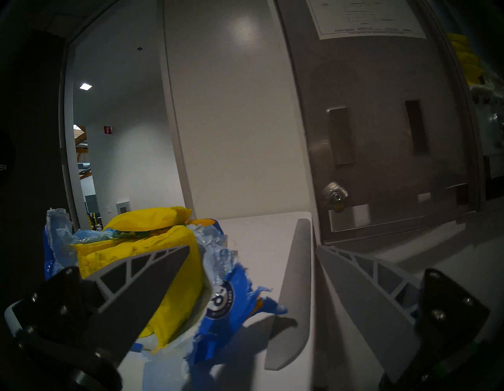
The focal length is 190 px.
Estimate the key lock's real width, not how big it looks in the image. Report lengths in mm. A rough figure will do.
38 mm.

